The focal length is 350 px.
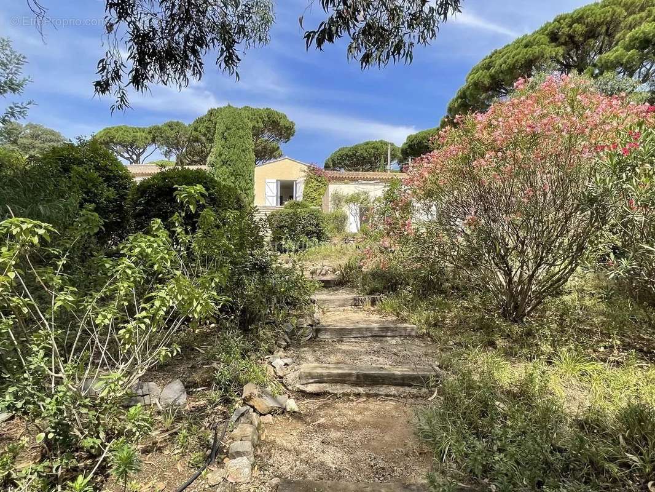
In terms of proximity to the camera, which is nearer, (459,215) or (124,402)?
(124,402)

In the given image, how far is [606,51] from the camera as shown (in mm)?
12578

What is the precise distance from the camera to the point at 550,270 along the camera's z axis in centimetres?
382

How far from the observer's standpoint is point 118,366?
2.07m

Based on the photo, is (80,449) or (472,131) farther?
(472,131)

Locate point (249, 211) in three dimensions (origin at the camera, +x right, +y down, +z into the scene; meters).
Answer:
(-1.01, -0.45, 4.46)

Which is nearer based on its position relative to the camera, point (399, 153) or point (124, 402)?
point (124, 402)

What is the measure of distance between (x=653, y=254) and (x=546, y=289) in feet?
3.56

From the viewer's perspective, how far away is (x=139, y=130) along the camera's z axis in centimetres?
2938

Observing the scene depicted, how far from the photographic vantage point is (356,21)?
2752 millimetres

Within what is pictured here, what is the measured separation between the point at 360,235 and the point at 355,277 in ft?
9.70

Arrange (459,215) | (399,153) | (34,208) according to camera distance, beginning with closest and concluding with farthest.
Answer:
(34,208) < (459,215) < (399,153)

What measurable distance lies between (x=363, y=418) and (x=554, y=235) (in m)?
2.70

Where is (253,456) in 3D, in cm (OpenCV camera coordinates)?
(-44, 125, 206)

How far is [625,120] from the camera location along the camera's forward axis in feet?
12.3

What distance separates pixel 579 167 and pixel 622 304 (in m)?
1.82

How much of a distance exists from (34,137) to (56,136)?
31.8 feet

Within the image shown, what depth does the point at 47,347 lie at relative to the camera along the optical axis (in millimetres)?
1938

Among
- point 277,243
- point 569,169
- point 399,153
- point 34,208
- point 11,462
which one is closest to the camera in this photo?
point 11,462

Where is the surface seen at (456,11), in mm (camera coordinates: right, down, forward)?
(1009, -1828, 2697)

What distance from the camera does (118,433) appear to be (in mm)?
2043

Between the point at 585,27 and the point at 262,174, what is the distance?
16.6m

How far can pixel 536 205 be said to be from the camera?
11.6ft
